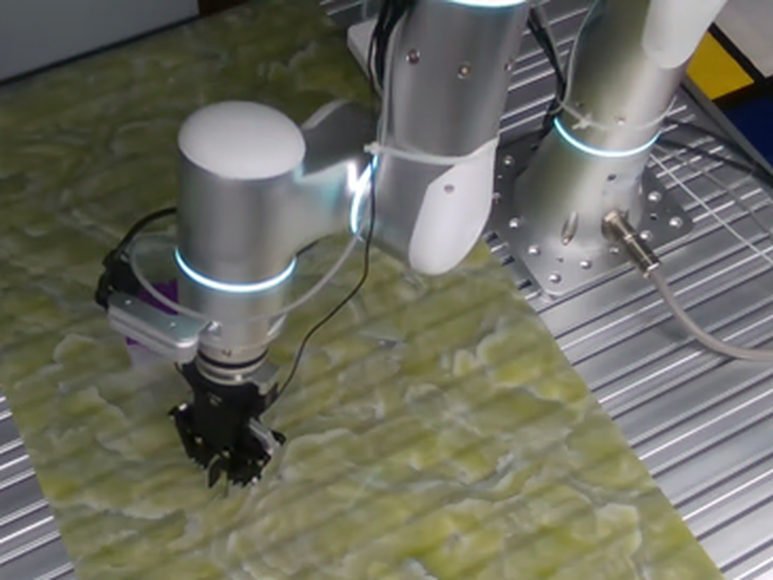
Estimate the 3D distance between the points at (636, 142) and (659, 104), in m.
0.054
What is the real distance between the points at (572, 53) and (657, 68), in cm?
10.0
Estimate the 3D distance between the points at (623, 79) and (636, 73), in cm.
1.5
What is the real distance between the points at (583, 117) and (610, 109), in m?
0.036
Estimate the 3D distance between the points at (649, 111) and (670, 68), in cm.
5.7
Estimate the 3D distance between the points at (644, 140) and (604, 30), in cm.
15.4
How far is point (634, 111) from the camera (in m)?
1.020
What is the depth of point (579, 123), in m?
1.061
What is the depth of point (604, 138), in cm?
105.9
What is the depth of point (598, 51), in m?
0.984
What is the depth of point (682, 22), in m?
0.904
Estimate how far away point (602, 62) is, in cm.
98.6
